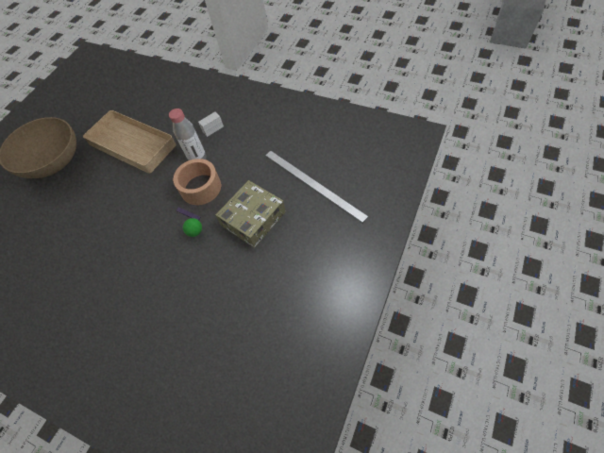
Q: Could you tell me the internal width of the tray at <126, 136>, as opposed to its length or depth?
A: 10.2 centimeters
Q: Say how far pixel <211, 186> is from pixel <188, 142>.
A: 11.8 centimeters
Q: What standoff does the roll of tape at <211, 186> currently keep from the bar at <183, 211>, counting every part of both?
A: 1.9 centimeters
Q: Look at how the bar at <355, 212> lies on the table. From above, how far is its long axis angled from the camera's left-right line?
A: 43 deg
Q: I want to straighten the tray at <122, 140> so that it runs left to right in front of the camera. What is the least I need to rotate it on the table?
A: 30 deg
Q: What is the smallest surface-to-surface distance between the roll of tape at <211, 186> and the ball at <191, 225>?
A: 5.1 centimeters
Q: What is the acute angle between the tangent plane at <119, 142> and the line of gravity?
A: 90 deg
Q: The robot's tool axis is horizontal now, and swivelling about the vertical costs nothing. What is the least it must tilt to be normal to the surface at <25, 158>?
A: 50 deg
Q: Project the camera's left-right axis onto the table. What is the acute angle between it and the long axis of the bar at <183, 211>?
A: 28 deg
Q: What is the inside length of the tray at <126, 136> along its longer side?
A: 21.4 centimeters
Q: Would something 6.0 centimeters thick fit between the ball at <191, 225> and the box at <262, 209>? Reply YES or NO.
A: NO
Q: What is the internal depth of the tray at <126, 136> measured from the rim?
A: 2.8 centimeters
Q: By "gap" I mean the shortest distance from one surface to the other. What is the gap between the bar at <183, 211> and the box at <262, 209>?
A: 5.3 centimeters
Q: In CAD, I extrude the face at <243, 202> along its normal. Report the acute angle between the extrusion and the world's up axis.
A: 0 deg
